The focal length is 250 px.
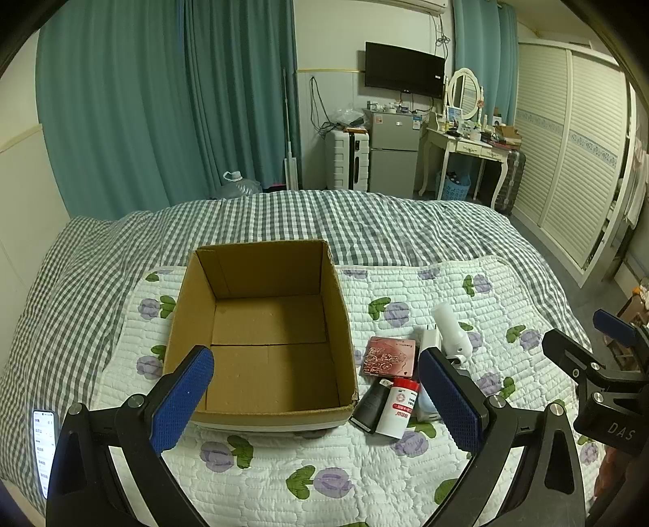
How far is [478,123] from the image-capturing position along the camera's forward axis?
160.0cm

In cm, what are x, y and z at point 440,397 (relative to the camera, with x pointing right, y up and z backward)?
(5.1, -4.8, -8.3)

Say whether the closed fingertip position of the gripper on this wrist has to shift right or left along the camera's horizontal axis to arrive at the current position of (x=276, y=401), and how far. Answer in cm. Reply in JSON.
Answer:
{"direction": "left", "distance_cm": 4.7}

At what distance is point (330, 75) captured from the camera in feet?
5.01

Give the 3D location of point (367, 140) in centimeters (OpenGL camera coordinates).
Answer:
(38.0, 98.7, -157.1)

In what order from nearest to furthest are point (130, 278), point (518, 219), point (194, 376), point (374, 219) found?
1. point (194, 376)
2. point (130, 278)
3. point (374, 219)
4. point (518, 219)

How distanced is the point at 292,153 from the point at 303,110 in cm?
42.5

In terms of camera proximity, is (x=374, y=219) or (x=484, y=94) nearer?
(x=374, y=219)

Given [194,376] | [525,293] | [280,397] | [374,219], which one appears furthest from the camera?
[374,219]

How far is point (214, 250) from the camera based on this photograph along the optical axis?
1.047 feet

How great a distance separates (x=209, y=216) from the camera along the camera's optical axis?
21.60 inches

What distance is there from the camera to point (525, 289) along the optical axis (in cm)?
35.5

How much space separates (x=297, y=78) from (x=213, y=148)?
95.9 cm

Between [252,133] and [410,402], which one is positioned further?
[252,133]

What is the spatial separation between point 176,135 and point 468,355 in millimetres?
2027

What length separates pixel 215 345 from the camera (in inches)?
13.06

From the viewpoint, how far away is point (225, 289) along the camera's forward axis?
370 millimetres

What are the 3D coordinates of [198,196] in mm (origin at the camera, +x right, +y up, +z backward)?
(-976, 686, -1863)

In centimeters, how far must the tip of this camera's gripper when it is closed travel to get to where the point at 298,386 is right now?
19.4

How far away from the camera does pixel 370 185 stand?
1.83 metres

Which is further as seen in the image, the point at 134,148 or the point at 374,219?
the point at 134,148

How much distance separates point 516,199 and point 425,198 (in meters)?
1.04

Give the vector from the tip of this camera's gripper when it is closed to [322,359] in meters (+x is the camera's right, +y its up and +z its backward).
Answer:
(0.011, -0.074, -0.189)

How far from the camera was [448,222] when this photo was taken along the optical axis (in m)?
0.55

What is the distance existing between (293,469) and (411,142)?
2036 mm

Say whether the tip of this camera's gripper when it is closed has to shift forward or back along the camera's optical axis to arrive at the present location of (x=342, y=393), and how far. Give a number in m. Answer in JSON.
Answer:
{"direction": "forward", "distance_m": 0.132}

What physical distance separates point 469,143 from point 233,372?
84.18 inches
